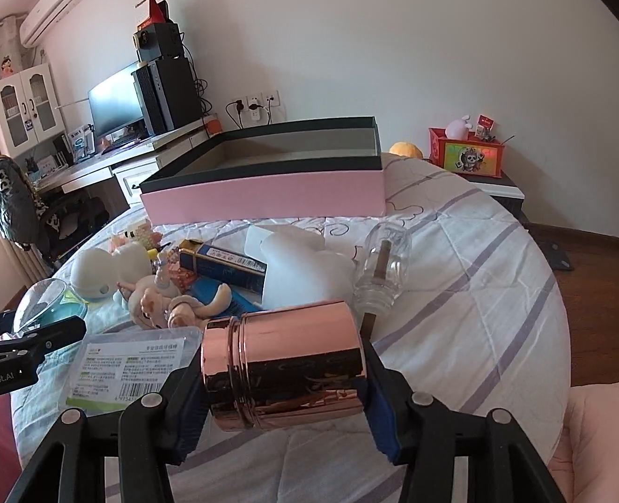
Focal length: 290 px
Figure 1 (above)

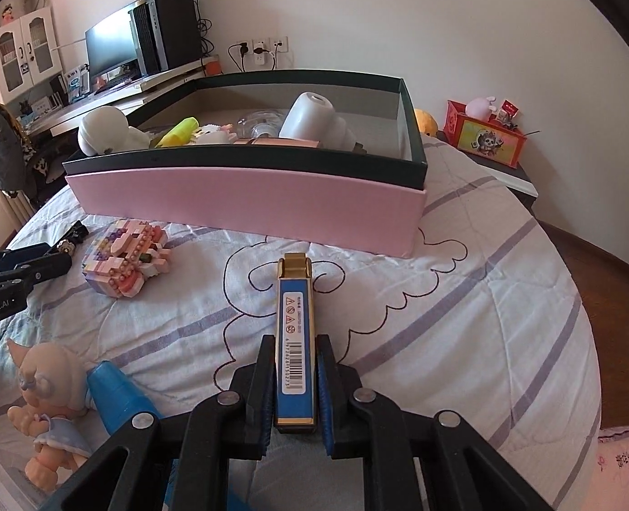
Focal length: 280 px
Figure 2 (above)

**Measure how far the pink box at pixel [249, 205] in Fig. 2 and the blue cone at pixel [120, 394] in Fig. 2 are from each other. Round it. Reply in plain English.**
Roughly 12 centimetres.

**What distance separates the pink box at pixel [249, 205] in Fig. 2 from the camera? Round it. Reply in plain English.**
Around 15 centimetres.

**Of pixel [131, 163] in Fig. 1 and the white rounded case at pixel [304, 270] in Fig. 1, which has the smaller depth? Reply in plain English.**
Looks like the white rounded case at pixel [304, 270] in Fig. 1.

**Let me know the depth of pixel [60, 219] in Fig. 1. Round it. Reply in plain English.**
Estimated at 129 centimetres.

